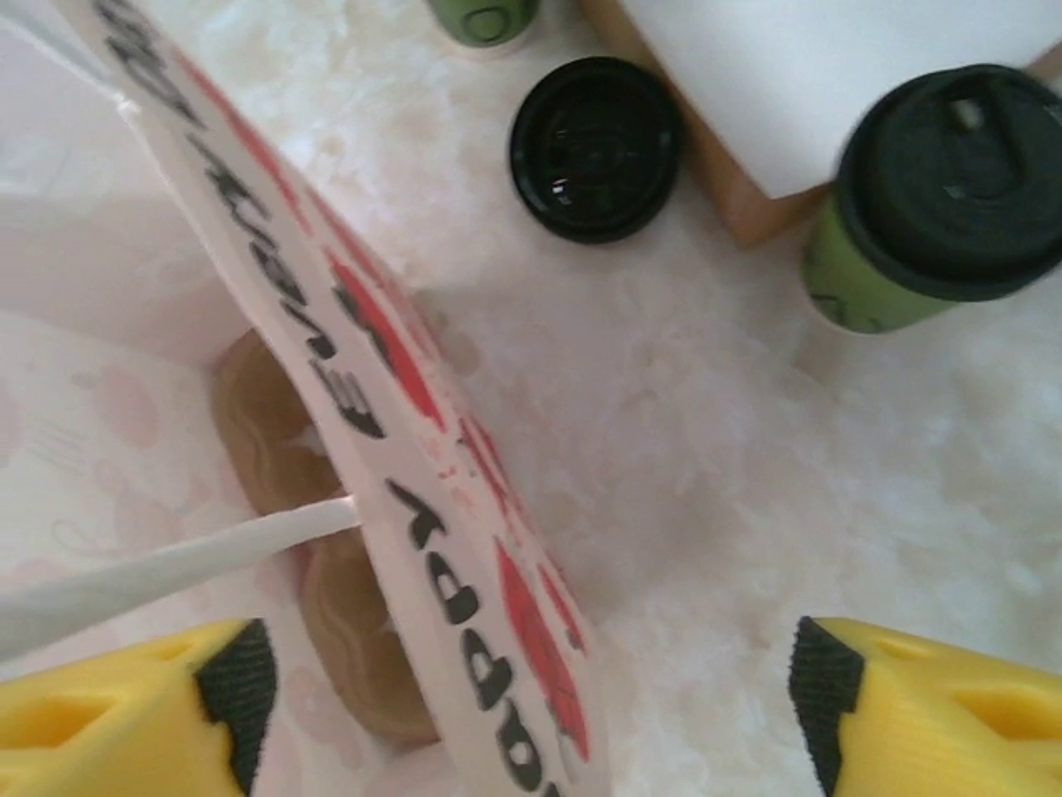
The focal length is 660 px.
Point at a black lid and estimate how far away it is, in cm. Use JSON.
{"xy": [594, 141], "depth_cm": 34.9}
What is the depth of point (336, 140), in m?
0.39
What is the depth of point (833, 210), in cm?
26.5
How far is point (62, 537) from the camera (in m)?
0.20
